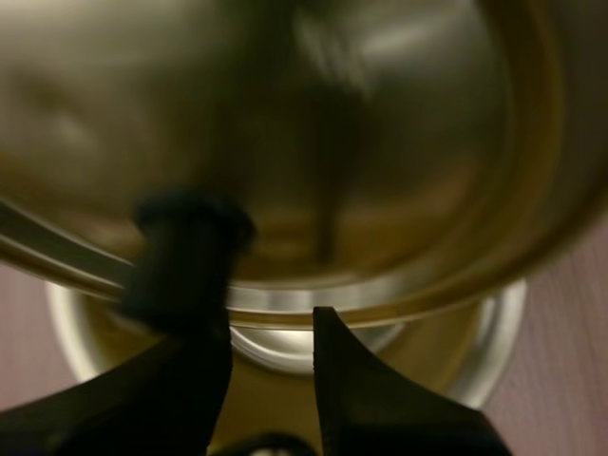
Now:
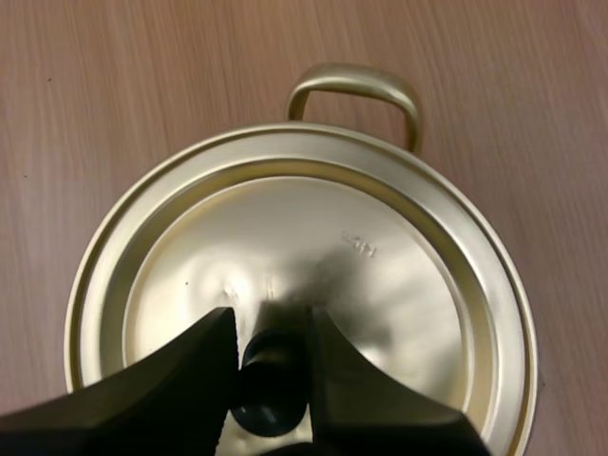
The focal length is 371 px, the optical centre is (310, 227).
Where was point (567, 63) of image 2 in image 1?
out of view
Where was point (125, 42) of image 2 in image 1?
out of view
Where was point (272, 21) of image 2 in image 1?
out of view
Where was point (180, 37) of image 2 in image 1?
out of view
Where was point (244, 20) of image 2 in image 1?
out of view
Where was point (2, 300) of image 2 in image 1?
out of view
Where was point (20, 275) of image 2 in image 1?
out of view
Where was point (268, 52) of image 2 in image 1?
out of view
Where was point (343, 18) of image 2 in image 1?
out of view
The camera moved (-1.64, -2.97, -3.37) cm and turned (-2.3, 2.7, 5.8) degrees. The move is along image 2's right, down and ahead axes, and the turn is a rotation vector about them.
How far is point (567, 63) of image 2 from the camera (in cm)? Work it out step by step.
Same point in image 1: out of view, so can't triangulate
Estimated depth: about 20.1 cm
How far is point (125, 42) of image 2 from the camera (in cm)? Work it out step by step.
Same point in image 1: out of view, so can't triangulate
Estimated depth: about 23.6 cm
